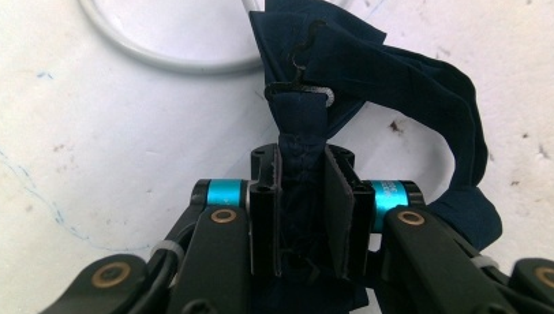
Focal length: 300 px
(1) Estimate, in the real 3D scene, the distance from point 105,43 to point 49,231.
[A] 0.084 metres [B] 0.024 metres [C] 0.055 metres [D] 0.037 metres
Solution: [A] 0.084 metres
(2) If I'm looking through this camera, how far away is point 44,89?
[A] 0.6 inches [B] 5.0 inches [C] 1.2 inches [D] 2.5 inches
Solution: [B] 5.0 inches
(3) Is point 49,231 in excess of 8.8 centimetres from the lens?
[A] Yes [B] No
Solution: [A] Yes
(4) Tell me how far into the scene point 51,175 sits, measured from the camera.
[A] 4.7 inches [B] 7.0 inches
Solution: [A] 4.7 inches
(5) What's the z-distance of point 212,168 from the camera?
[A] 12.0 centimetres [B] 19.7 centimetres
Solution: [A] 12.0 centimetres
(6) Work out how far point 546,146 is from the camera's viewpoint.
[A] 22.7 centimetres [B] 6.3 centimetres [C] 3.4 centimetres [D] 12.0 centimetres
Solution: [D] 12.0 centimetres
